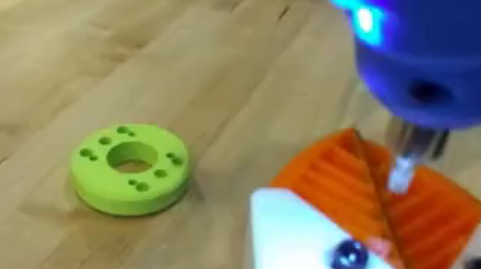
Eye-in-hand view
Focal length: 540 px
Along the camera's viewing axis, the round green disc is 42.0 centimeters out.
The true width of the round green disc is 8.5 centimeters.
